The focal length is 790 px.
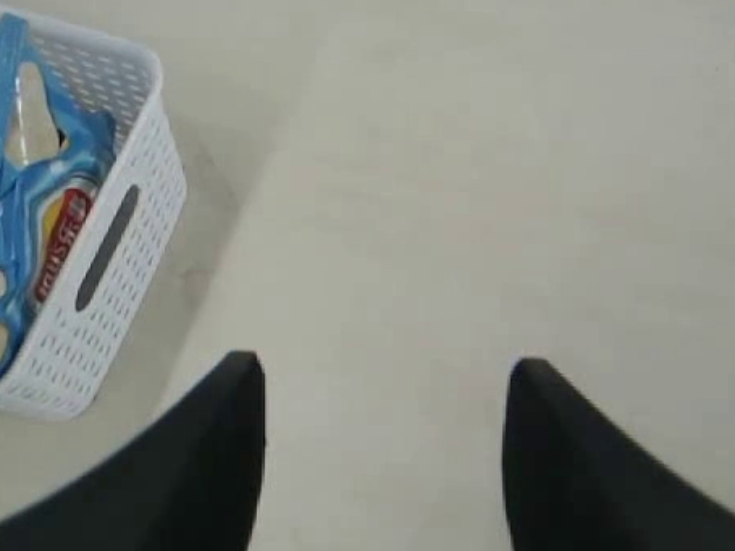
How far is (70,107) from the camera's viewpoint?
0.27 m

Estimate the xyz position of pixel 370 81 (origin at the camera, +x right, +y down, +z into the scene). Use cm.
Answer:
(0.2, -10.0, 40.5)

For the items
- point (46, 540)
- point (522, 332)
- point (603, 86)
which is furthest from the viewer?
point (603, 86)

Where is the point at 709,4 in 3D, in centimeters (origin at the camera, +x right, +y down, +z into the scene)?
(18.1, -14.4, 41.5)

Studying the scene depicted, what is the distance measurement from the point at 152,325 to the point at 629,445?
29.7cm

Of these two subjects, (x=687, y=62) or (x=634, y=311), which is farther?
(x=687, y=62)

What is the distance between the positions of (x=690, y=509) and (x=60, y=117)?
241 millimetres

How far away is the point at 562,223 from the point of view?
37.4 centimetres

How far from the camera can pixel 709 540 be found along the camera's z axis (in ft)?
0.24

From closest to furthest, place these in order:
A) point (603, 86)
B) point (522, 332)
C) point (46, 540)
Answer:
1. point (46, 540)
2. point (522, 332)
3. point (603, 86)

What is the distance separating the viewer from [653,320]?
357 mm

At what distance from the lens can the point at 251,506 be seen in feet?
0.38

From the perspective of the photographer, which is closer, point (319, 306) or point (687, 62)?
point (319, 306)

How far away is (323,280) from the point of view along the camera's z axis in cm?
36.7

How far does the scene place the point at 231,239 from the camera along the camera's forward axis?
1.234 feet

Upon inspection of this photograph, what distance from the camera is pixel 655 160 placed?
385 millimetres

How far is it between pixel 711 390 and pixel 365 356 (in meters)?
0.15

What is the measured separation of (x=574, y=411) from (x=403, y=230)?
0.28m

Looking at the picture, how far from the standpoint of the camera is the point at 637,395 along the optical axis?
0.35 m

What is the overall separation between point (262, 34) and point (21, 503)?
0.25 meters

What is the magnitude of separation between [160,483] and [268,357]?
0.28 m

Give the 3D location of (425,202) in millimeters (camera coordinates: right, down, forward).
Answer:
(28, -35, 380)
